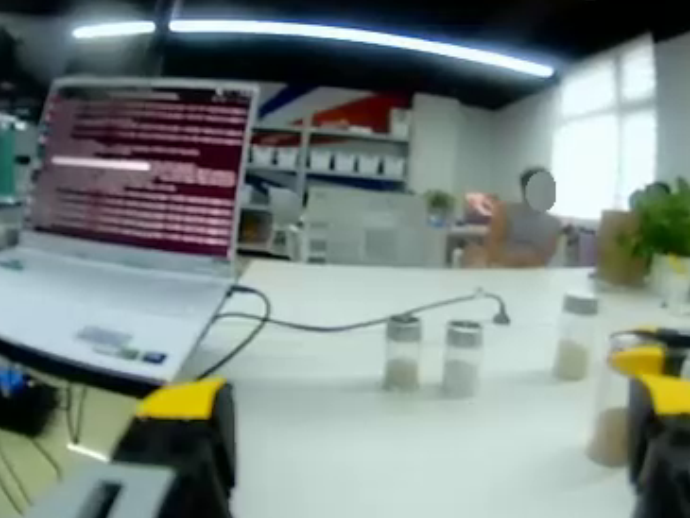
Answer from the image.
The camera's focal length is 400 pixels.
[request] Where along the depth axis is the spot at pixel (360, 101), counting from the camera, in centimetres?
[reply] 533.6 cm
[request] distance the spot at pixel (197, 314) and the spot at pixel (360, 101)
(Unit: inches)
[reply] 216.2 in
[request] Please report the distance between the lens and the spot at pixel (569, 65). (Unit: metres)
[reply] 3.564 m
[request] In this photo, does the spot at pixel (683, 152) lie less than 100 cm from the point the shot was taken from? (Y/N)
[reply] N
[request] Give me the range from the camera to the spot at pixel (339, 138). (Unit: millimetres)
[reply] 5305 mm
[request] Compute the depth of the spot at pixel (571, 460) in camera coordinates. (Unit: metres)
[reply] 0.300 m
